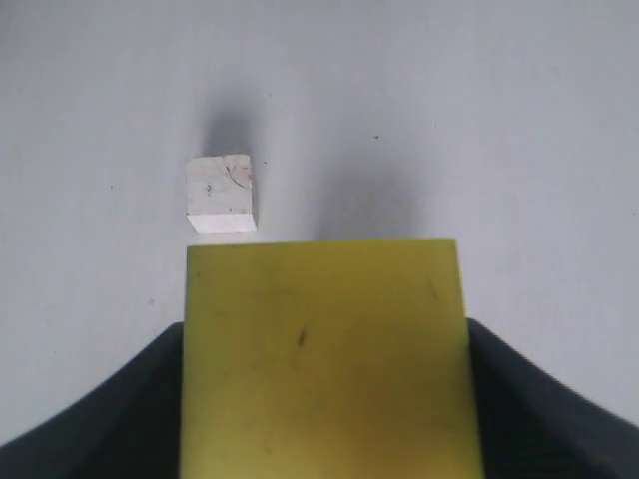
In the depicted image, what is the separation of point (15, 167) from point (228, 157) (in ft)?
0.522

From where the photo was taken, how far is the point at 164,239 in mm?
336

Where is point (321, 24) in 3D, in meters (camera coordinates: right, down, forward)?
(0.003, -0.157, 0.397)

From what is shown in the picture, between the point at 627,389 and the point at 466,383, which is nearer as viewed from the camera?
the point at 466,383

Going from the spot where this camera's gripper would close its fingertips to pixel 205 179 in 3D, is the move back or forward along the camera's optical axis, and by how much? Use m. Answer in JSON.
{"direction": "forward", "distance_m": 0.188}

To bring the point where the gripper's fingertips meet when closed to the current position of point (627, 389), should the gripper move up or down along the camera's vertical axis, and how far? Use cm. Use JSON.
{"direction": "down", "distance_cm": 7.5}

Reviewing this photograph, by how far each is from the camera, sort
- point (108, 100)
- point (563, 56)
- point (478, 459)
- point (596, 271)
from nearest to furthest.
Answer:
point (478, 459)
point (596, 271)
point (108, 100)
point (563, 56)

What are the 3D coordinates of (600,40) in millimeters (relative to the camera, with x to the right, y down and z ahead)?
(228, -145, 401)

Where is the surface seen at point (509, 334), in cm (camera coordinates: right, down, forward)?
(12.5, 7.5, 32.3)

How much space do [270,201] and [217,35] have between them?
147mm

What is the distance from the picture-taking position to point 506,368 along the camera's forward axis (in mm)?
88

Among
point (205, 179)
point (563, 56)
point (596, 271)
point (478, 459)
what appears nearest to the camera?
point (478, 459)

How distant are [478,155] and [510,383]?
0.994 feet

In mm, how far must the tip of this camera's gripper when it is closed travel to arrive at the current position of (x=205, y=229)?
223

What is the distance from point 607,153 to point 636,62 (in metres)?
0.091

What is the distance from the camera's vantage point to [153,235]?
33.6 cm

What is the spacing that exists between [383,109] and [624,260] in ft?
0.653

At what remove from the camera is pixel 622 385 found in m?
0.317

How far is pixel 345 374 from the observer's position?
0.306ft

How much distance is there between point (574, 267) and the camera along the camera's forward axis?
0.339 metres

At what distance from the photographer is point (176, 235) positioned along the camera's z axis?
0.337 meters

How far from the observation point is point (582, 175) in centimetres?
36.1

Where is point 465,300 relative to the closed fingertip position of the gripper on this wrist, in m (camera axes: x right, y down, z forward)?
(0.097, 0.020, 0.209)

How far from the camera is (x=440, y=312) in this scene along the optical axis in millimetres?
99

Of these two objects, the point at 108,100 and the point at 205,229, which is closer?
the point at 205,229

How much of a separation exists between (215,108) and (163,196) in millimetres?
78
